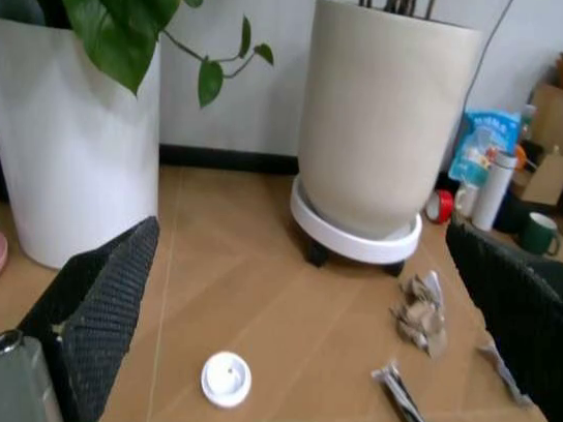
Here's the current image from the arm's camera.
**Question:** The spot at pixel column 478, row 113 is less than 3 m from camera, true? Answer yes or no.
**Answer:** Yes.

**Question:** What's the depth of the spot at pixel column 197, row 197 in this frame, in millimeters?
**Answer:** About 1122 mm.

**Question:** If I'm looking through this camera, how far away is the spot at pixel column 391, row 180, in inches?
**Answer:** About 32.5 in.

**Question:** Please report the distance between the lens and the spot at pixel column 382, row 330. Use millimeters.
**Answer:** About 822 mm.

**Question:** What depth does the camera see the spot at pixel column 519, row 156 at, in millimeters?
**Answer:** About 1311 mm.

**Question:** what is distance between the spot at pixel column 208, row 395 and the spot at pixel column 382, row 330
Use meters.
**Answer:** About 0.443 m.

